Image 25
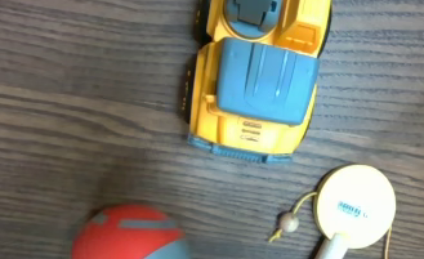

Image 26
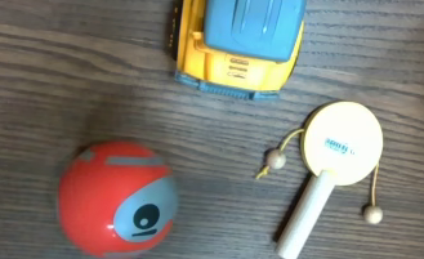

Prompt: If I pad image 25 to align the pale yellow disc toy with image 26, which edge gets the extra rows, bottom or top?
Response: bottom

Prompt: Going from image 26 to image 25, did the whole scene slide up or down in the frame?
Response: down

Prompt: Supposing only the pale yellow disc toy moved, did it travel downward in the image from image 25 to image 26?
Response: no

